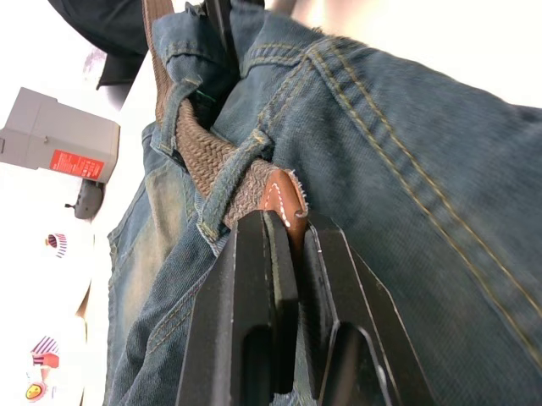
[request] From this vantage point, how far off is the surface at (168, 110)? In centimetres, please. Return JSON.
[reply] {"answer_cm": 18.6}
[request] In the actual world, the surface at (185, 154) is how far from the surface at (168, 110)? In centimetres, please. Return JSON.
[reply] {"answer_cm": 4.0}
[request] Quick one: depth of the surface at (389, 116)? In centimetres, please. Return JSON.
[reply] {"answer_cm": 10.9}
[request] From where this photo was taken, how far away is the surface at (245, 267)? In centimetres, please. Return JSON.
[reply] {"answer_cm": 6.5}
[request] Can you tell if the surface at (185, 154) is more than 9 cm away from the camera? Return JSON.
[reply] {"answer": true}
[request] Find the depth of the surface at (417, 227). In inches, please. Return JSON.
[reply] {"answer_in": 3.7}
